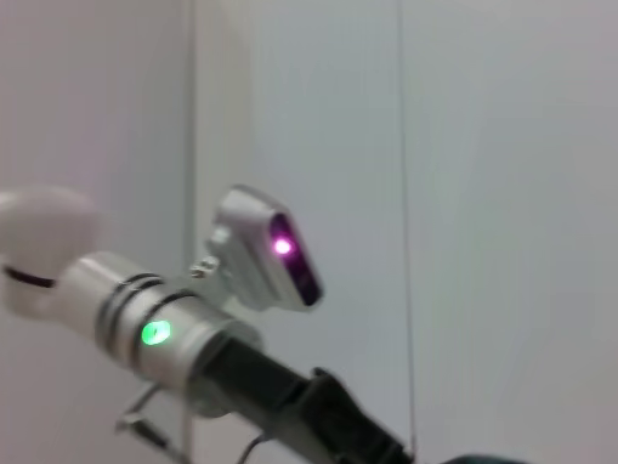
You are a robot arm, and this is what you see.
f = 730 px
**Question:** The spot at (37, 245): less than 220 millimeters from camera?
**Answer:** no

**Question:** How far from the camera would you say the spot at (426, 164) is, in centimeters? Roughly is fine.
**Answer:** It's 68 centimeters away.

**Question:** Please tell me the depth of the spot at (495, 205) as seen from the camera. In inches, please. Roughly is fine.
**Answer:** 24 inches or so.

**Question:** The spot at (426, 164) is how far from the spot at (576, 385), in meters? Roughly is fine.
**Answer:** 0.24 meters

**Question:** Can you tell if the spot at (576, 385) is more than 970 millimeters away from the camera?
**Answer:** no

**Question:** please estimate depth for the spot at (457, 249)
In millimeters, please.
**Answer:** Around 649 millimeters.

